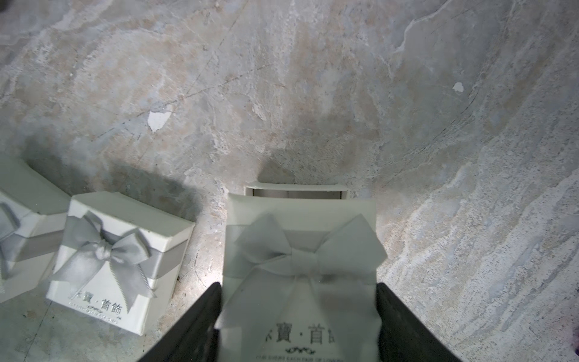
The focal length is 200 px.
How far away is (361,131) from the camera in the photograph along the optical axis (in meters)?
0.174

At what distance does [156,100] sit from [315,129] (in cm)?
13.9

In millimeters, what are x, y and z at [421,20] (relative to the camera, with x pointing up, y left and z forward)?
(122, -106, 169)

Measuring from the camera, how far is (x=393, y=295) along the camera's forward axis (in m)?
0.084

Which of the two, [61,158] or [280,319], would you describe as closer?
[280,319]

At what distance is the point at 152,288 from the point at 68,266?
5.9 cm

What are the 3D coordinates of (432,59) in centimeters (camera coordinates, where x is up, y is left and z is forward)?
(9.3, -11.6, 17.0)

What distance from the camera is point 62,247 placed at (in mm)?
142

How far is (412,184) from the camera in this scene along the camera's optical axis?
17.6 cm

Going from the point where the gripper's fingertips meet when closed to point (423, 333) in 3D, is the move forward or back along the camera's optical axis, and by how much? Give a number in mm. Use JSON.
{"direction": "back", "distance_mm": 30}

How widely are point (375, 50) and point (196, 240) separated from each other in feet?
0.711

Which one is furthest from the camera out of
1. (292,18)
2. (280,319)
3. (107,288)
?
(292,18)

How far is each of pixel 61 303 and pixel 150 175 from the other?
101 mm

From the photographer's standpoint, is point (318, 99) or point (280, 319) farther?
point (318, 99)

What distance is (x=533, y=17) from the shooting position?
0.168 metres

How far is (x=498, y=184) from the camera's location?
175 millimetres

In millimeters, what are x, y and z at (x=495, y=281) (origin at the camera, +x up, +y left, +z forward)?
(-84, -178, 179)

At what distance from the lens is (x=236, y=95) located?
174 millimetres

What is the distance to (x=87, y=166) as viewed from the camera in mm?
178

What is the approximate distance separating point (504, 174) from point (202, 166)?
26.1 centimetres

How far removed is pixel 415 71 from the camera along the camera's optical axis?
171 mm

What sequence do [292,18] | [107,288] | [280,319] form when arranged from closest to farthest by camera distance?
[280,319]
[107,288]
[292,18]

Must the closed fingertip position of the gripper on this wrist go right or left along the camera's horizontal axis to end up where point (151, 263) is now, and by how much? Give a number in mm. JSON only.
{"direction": "left", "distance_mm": 101}

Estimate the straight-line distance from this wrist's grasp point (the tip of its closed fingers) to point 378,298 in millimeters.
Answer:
37

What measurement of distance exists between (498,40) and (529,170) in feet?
0.349

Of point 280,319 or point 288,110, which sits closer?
point 280,319

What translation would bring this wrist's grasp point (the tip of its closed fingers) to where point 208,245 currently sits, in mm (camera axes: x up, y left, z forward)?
(-4, 77, 85)
